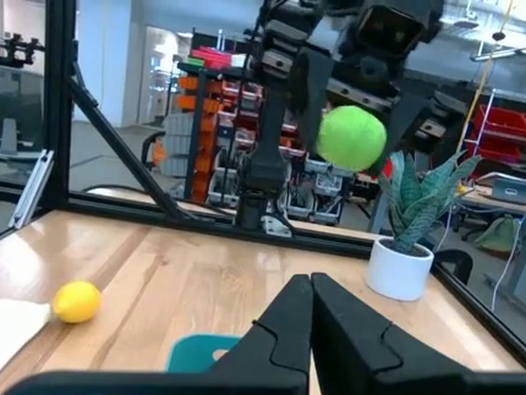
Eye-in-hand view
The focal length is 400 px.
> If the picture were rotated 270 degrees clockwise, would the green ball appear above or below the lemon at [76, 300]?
Above.
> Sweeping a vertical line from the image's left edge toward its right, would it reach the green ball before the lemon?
No.
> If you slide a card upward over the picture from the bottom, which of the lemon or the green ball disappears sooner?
The lemon.
